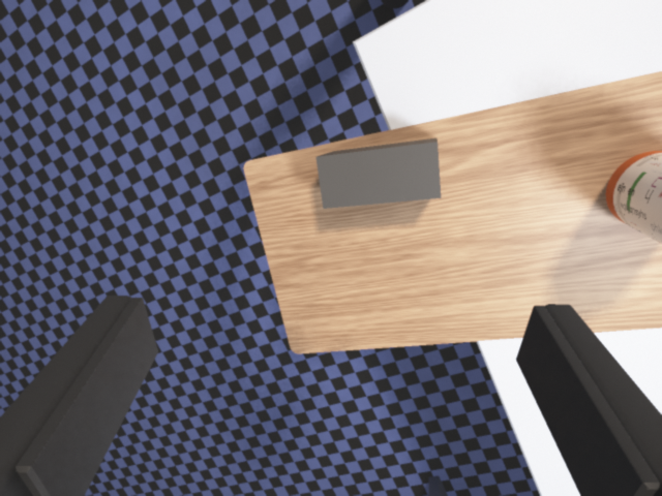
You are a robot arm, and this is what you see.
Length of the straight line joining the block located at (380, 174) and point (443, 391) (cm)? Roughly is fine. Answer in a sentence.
distance from the block located at (380, 174) to point (443, 391) is roughly 126 centimetres
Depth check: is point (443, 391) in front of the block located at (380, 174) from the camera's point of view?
no
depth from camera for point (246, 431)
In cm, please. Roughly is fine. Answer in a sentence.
Seen from the camera, point (246, 431) lies at a depth of 164 centimetres.
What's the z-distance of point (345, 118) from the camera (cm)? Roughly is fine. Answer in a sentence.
The z-distance from the camera to point (345, 118) is 120 centimetres.
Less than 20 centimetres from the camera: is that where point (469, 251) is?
no
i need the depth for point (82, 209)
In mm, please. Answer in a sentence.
Point (82, 209) sits 1511 millimetres from the camera.
